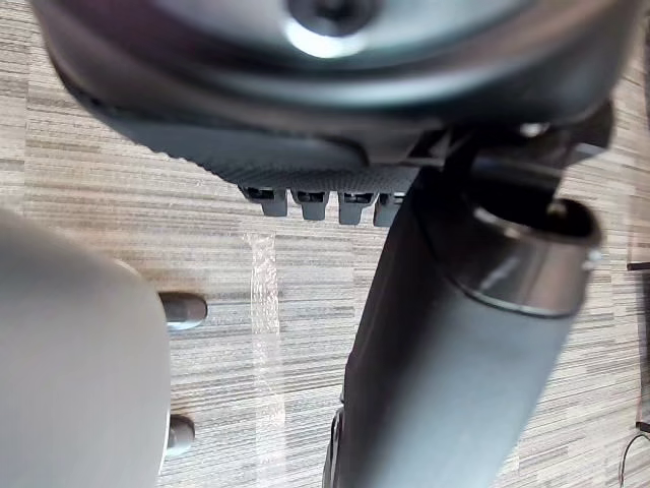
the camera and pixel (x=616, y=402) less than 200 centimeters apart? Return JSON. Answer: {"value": true}
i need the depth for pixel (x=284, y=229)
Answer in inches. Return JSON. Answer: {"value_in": 23}
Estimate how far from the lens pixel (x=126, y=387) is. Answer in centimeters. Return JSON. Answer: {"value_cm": 16}
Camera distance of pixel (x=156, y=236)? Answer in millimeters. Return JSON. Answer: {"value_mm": 494}
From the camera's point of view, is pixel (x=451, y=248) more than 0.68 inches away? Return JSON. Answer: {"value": true}
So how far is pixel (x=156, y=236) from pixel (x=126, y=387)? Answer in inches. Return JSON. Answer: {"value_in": 16}
